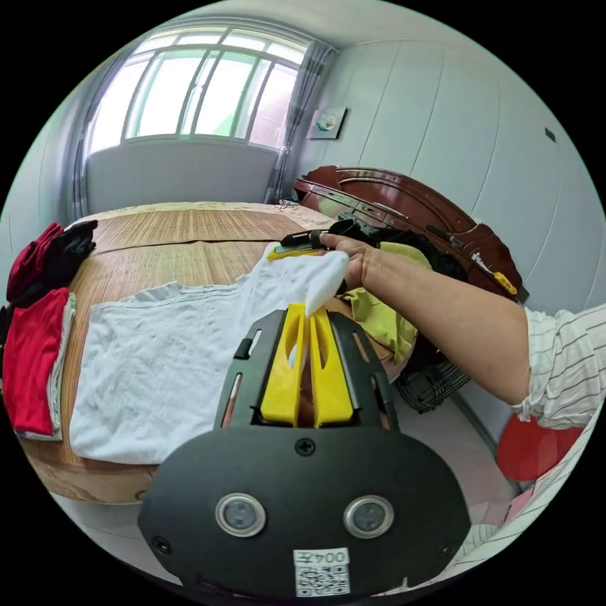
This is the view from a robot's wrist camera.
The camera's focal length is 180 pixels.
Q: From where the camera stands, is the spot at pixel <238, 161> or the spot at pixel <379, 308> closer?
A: The spot at pixel <379, 308>
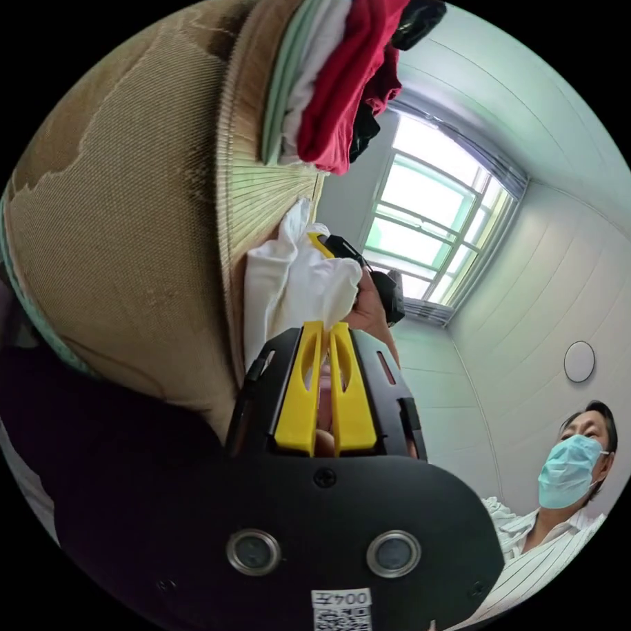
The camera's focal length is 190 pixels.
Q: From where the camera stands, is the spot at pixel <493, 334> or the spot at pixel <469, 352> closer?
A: The spot at pixel <493, 334>
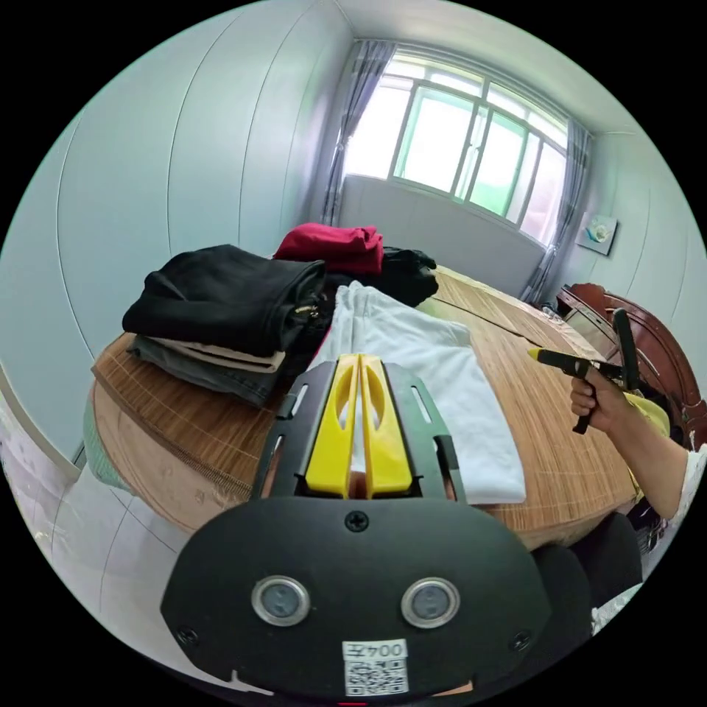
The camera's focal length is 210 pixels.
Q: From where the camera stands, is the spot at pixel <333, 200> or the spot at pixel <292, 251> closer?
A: The spot at pixel <292, 251>
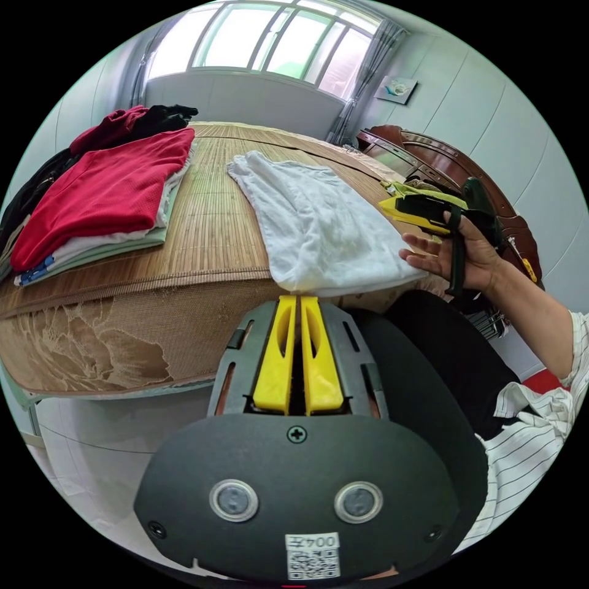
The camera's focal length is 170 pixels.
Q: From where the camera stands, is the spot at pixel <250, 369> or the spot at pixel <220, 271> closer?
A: The spot at pixel <250, 369>
